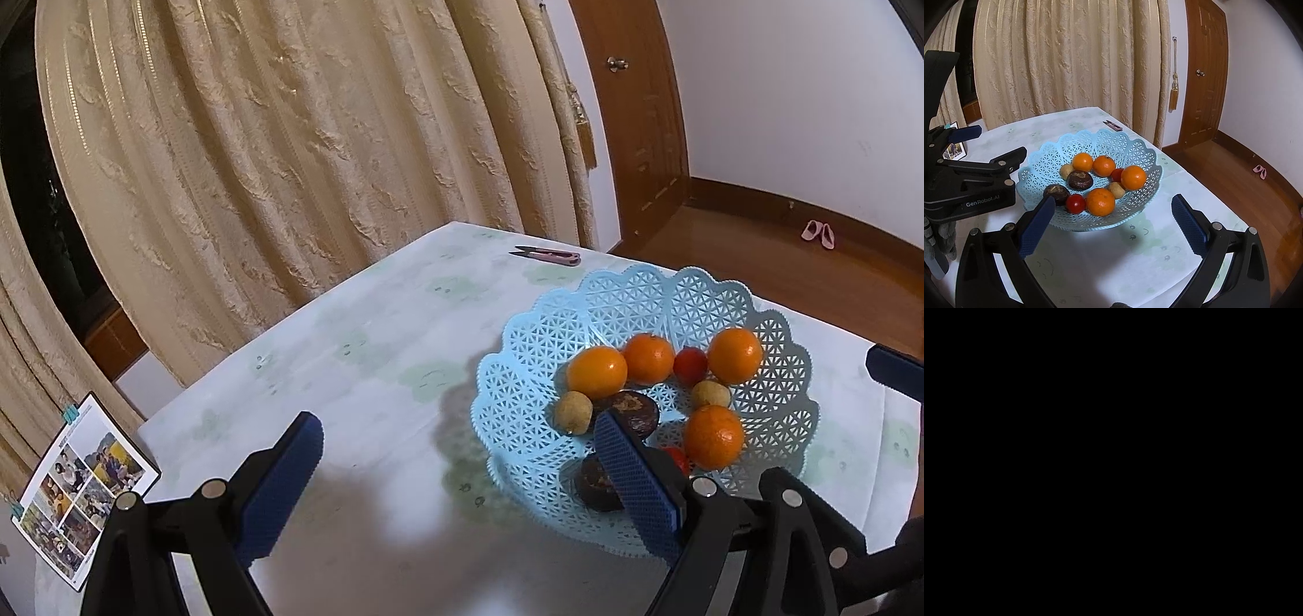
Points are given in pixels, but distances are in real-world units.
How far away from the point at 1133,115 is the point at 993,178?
0.99 metres

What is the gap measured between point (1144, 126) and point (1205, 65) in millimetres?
1156

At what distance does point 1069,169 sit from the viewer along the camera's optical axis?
244mm

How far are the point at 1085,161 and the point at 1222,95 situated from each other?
7.577 feet

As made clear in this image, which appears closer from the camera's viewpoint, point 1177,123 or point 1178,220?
point 1178,220

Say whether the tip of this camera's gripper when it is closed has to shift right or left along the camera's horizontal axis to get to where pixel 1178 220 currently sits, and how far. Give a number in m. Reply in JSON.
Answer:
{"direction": "right", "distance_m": 0.048}

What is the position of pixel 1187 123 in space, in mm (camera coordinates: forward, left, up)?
(1469, -858, 358)

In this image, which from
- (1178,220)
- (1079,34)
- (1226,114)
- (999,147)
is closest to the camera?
(1178,220)

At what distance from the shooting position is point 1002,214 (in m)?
0.18

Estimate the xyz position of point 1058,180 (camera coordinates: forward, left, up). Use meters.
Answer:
(0.246, 0.095, -0.045)

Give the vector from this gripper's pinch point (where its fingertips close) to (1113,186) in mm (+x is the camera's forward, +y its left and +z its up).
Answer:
(82, -1, -10)

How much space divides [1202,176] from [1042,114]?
154.6 centimetres

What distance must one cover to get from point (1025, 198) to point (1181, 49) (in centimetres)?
146.7

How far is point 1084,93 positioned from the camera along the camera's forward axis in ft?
2.71

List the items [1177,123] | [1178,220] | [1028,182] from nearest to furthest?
[1178,220], [1028,182], [1177,123]

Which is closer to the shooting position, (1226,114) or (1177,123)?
(1177,123)

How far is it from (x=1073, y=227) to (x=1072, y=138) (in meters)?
0.20

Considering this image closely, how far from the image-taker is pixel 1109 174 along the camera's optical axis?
0.24 meters

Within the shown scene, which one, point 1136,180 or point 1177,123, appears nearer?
point 1136,180

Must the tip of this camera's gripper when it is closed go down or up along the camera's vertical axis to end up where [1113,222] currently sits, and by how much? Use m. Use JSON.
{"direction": "down", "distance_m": 0.031}

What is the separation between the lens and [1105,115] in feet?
1.74

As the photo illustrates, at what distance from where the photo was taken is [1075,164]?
249 millimetres

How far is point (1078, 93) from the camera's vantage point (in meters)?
0.79

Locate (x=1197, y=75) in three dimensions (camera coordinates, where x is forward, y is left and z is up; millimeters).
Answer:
(1175, -911, 841)

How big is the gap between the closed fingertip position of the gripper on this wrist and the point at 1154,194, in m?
0.05

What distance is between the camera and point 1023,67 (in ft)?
1.90

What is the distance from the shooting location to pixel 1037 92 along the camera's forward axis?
60.6 cm
